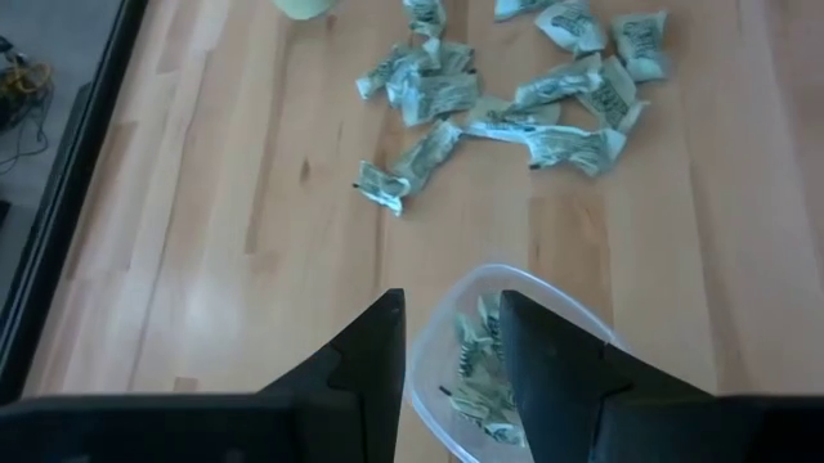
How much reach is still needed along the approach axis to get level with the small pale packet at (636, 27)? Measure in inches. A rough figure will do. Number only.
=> 7
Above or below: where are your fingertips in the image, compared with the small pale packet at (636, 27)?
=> below
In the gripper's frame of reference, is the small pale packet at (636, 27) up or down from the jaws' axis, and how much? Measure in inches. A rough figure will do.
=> up 3
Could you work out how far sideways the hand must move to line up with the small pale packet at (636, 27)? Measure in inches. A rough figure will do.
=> right 5
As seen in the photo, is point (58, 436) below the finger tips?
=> yes
